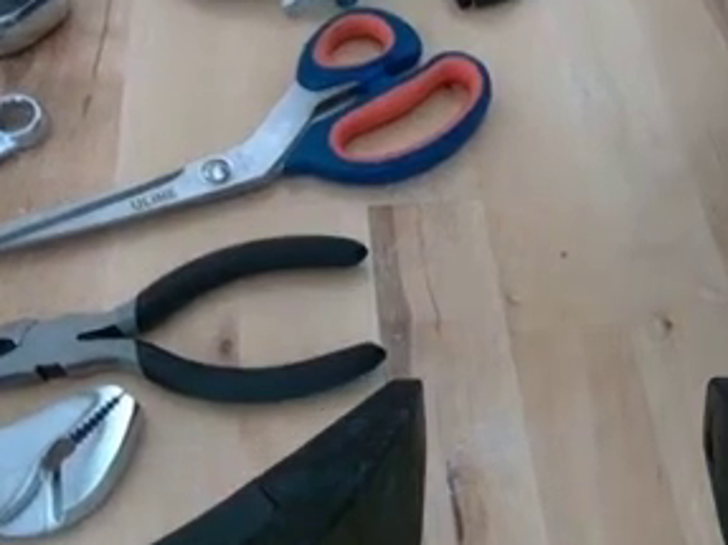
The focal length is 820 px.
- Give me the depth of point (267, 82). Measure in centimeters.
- around 33.8 centimeters
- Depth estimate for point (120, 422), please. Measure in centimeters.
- around 25.4 centimeters
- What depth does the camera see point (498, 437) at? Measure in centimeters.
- around 26.1 centimeters
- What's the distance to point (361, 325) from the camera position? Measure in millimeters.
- around 282 millimeters
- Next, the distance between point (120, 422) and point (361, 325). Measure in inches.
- around 3.1 inches
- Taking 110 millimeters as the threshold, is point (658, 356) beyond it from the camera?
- yes
